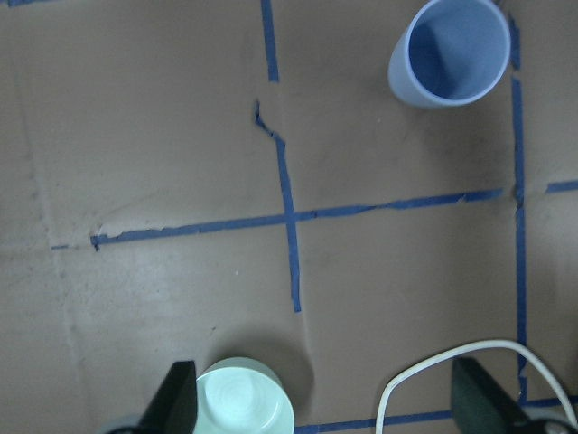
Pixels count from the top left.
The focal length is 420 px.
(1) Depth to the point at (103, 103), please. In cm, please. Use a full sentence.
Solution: Looking through the camera, the point at (103, 103) is about 40.9 centimeters away.
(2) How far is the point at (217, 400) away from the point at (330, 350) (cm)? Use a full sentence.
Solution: The direct distance between the point at (217, 400) and the point at (330, 350) works out to 13.6 centimeters.
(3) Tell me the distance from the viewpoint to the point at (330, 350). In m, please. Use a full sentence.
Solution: The distance from the camera to the point at (330, 350) is 0.450 meters.
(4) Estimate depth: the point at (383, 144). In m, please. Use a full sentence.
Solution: From the lens, the point at (383, 144) is about 0.417 meters away.
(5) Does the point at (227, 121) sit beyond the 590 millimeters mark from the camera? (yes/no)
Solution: No.
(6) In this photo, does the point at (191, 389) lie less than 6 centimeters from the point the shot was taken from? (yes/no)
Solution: No.
